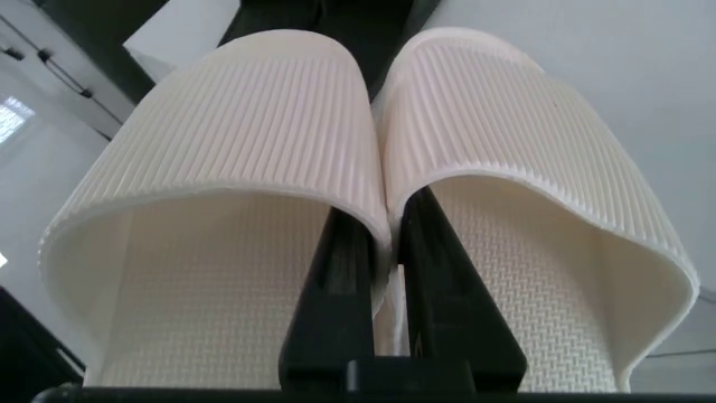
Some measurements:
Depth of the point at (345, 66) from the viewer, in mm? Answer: Approximately 150 mm
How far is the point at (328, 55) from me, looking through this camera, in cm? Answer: Approximately 15.5 cm
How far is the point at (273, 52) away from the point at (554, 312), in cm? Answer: Approximately 15.3 cm
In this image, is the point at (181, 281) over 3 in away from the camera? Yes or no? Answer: Yes
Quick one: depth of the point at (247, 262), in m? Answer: Approximately 0.142 m
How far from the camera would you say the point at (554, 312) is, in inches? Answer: Approximately 5.4 in
